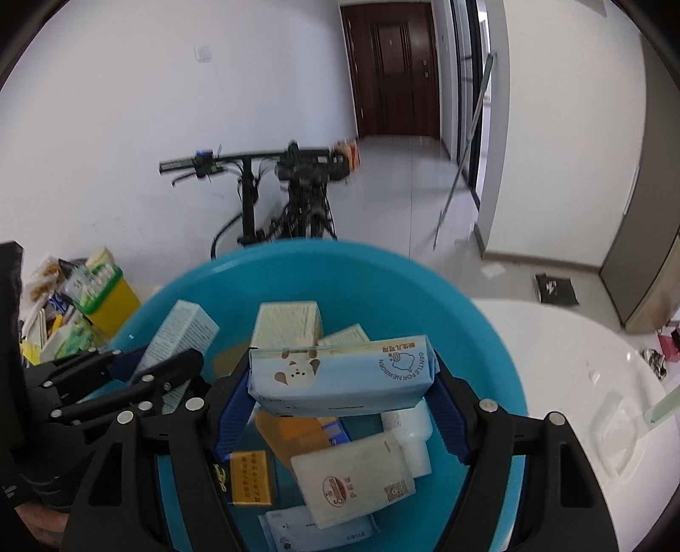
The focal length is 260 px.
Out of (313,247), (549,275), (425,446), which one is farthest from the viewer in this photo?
(549,275)

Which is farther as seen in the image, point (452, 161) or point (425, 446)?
point (452, 161)

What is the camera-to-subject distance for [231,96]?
3.084ft

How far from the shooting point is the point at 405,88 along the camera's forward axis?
2.769m

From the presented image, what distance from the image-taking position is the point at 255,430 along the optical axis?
203 mm

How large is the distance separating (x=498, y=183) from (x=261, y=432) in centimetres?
140.0

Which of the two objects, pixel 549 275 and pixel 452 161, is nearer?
pixel 549 275

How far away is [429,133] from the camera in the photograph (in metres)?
3.175

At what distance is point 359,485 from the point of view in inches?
5.45

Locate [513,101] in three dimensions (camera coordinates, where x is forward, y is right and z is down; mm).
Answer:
(738, 763, -798)

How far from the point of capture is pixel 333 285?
0.256 metres

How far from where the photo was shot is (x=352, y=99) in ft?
9.879

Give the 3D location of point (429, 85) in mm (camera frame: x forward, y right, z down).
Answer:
(2640, 1231, -2692)

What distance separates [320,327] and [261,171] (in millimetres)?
558

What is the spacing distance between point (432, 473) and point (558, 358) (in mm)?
206

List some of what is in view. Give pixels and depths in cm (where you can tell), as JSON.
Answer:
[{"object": "light-blue tissue pack", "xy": [344, 378], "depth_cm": 9.3}, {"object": "white table", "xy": [574, 353]}, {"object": "pale-green box", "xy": [183, 331], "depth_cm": 14.6}, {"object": "big blue basin", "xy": [476, 348], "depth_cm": 15.6}]

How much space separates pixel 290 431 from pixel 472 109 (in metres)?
2.562

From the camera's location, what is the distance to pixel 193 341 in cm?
15.4
